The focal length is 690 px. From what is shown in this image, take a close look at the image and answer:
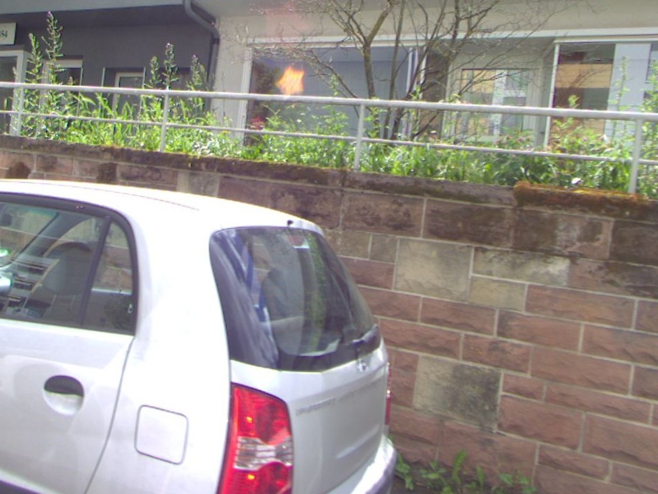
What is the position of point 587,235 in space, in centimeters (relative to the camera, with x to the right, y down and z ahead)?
(132, -6, 382)

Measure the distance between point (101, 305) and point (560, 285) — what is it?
2.43 metres

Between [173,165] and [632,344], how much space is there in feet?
9.74

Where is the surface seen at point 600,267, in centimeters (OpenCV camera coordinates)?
(137, 10, 380)

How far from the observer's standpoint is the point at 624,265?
12.3ft

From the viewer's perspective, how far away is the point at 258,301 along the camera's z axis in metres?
2.52

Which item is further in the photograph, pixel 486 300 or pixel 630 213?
pixel 486 300

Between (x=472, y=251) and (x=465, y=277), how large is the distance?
0.14 metres

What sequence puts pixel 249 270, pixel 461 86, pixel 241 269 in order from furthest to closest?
1. pixel 461 86
2. pixel 249 270
3. pixel 241 269

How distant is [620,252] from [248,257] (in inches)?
90.8

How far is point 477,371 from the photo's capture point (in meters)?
4.01

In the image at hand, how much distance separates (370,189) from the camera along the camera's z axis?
423cm

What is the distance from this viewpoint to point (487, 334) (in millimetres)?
3989

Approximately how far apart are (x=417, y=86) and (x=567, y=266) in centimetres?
233

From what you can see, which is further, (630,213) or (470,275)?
(470,275)

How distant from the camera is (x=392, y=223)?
4.18m

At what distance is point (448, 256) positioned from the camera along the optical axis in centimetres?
405

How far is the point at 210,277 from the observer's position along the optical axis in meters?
2.15

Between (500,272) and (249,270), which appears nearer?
(249,270)

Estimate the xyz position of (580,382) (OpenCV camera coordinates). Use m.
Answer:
(1.28, 0.67, 3.82)

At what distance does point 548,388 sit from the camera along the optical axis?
12.7ft

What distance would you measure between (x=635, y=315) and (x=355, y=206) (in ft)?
5.13

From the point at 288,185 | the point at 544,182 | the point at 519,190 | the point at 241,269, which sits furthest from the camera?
the point at 288,185
